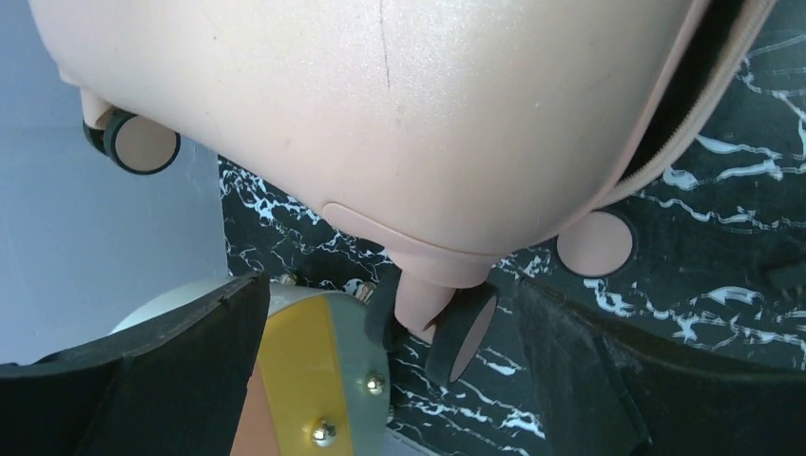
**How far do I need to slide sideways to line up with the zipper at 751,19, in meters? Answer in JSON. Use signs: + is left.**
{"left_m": -0.144}

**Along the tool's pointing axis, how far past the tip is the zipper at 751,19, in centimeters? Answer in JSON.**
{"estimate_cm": 8.7}

